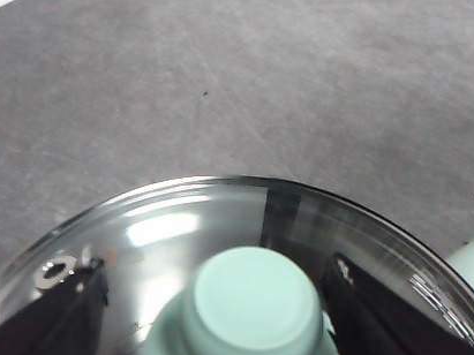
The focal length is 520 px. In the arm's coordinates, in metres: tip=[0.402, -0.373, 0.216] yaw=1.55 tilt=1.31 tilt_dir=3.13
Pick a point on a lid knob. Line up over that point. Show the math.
Lid knob: pixel (255, 302)
Where the gripper would land: (221, 272)
Gap right in the picture ≈ 0.007 m
Gap up in the picture ≈ -0.013 m
Picture right, in the arm's axes = (cos(yaw), sin(yaw)) = (cos(1.55), sin(1.55)) = (0.021, 1.000)
Picture up, in the arm's axes = (-sin(yaw), cos(yaw)) = (-1.000, 0.021)
Move = gap right × picture right + gap up × picture up = 0.007 × (0.021, 1.000) + (-0.013) × (-1.000, 0.021) = (0.013, 0.007) m
New position = tip + move = (0.402, -0.373) + (0.013, 0.007) = (0.415, -0.366) m
Distance to move = √(0.013² + 0.007²) = 0.015 m
Lined up to begin with (within 0.02 m)? 0.015 < 0.02, so yes
